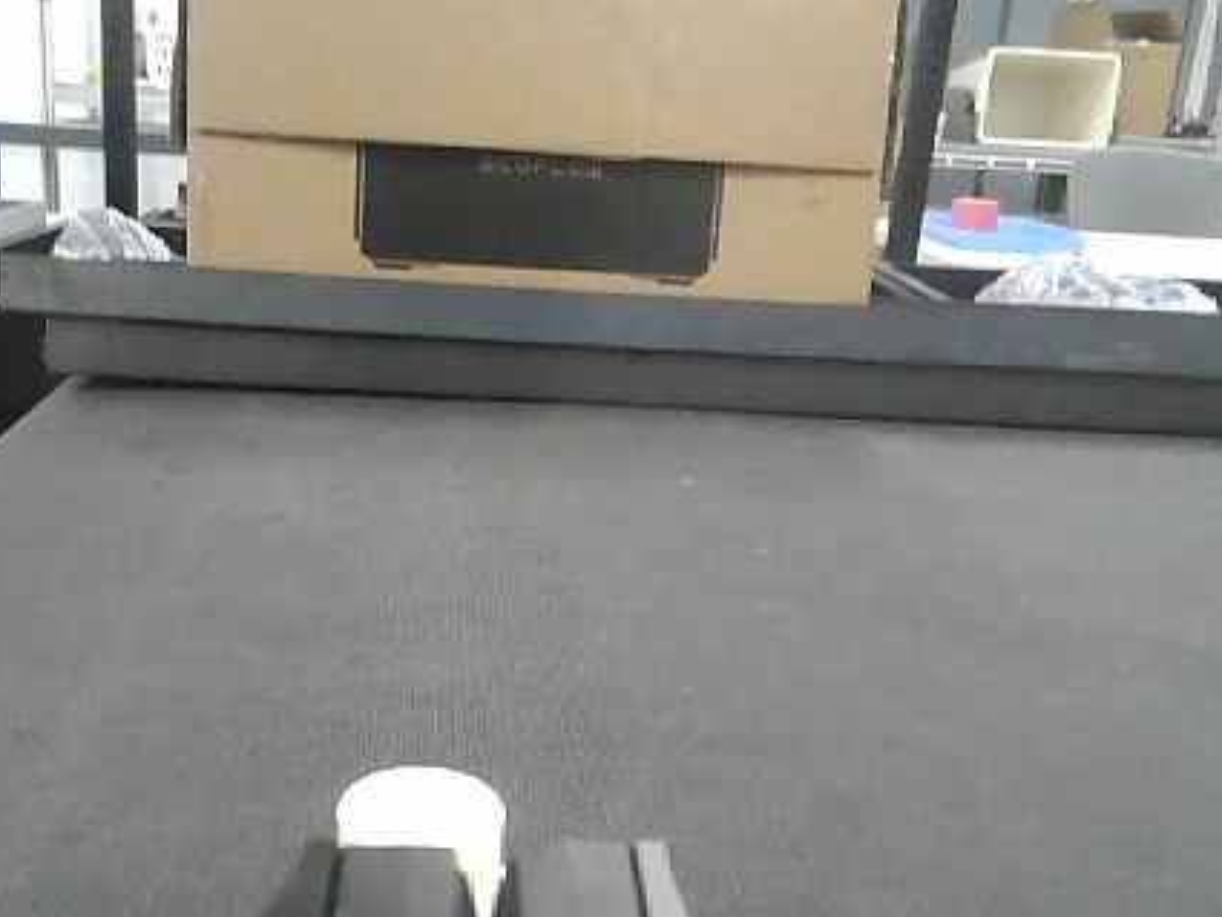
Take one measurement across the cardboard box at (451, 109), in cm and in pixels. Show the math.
Physical size ~ 47.4 cm
Endpoints: (179, 92), (882, 136)
Size in the image = sqrt((882 - 179)**2 + (136 - 92)**2) = 704 px
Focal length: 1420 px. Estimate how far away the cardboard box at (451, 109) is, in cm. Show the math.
Depth = focal length * physical size / size in the image = 1420 * 47.4 / 704 = 95.6 cm
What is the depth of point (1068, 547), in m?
0.713
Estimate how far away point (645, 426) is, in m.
0.916
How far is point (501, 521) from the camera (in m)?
0.731
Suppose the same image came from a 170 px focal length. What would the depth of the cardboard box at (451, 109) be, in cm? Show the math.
Depth = focal length * physical size / size in the image = 170 * 47.4 / 704 = 11.4 cm
